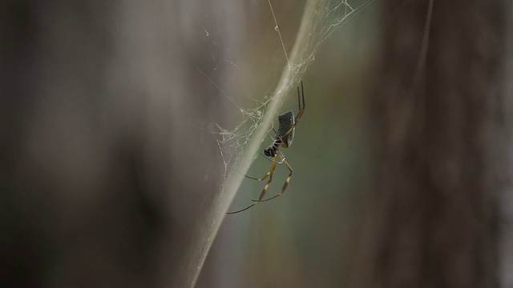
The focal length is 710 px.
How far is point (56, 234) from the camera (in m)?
0.268
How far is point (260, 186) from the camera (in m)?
0.372
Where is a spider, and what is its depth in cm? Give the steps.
Location: (275, 151)
Opposite edges: (244, 210), (302, 82)
Size in pixels = sqrt((302 - 244)**2 + (210 - 82)**2) = 141 px
Real size ~ 7.2 cm
Distance = focal length * real size / size in pixels = 710 * 7.2 / 141 = 36.3 cm
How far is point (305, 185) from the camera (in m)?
0.386
